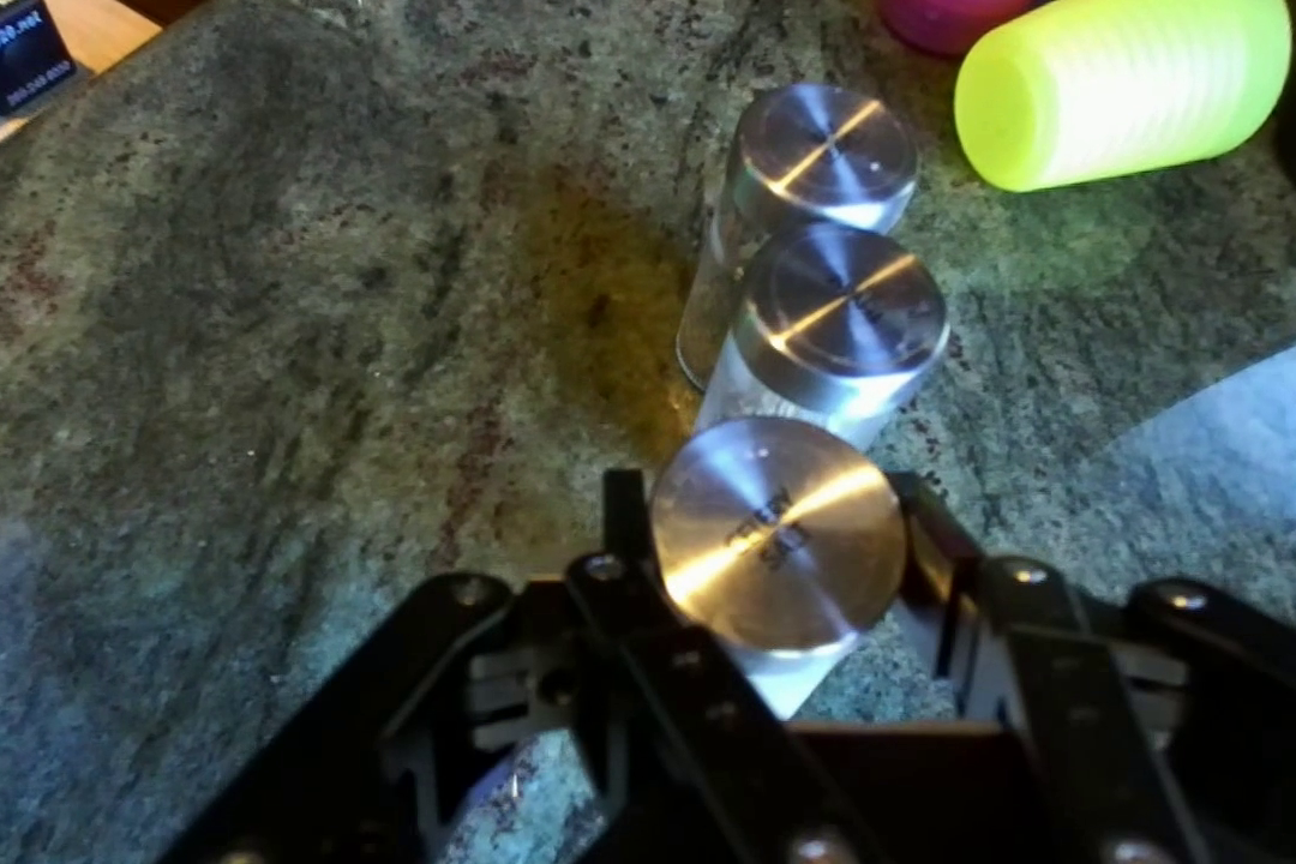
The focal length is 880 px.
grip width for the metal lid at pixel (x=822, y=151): 0.04 metres
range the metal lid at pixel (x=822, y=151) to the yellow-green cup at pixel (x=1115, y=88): 0.16 metres
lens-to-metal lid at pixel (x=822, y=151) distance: 0.21 metres
